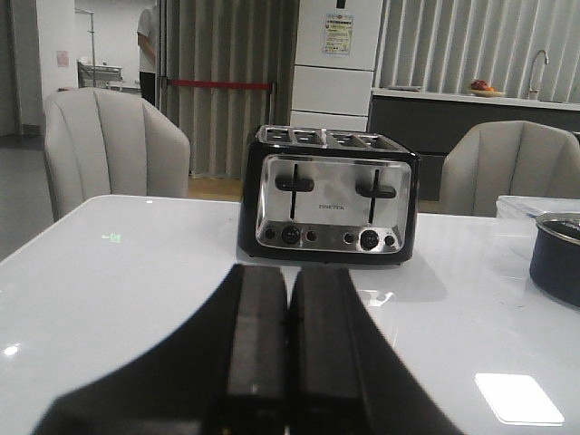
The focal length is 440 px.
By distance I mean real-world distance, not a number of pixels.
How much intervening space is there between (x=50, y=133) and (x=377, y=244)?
3.548 ft

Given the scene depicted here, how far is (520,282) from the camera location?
2.176 feet

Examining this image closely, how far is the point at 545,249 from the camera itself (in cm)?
62.9

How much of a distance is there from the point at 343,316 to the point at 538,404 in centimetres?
41.2

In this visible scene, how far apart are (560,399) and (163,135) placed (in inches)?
57.24

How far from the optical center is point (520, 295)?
2.033 ft

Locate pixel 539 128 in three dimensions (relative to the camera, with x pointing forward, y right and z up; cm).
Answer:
(171.2, 95.0, 26.4)

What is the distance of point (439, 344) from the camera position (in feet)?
1.596

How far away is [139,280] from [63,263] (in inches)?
4.61

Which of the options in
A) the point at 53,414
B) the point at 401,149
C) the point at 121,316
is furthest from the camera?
the point at 401,149

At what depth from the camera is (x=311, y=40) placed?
132.96 inches

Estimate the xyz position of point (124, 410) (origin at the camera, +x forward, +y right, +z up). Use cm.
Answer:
(6.1, -2.3, -2.9)

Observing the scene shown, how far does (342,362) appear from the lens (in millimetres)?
78

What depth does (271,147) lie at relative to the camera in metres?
0.626

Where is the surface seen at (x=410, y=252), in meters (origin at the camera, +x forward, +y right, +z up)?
(0.671, 0.181, -0.083)

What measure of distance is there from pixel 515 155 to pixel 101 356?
5.567ft

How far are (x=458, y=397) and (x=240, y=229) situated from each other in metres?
0.367

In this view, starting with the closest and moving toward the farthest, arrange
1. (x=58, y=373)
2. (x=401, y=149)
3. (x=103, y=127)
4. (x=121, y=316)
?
(x=58, y=373) → (x=121, y=316) → (x=401, y=149) → (x=103, y=127)

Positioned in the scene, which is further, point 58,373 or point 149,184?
point 149,184

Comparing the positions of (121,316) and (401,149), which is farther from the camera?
(401,149)

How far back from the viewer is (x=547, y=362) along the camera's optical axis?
0.470 meters

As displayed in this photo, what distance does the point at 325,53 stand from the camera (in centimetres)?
339.8

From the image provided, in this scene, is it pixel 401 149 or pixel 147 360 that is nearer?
pixel 147 360
